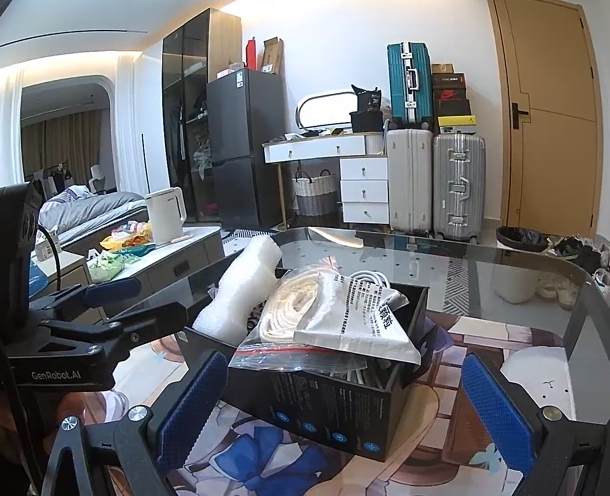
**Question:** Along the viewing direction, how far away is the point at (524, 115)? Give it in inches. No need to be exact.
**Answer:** 61 inches

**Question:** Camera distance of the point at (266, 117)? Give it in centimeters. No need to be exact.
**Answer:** 233 centimeters

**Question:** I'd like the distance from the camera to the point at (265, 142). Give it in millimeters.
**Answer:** 2364 millimeters

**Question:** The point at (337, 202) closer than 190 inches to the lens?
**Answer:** yes

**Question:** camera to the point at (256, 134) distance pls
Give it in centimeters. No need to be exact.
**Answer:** 226 centimeters

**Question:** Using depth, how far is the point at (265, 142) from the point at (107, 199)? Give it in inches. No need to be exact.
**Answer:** 56 inches

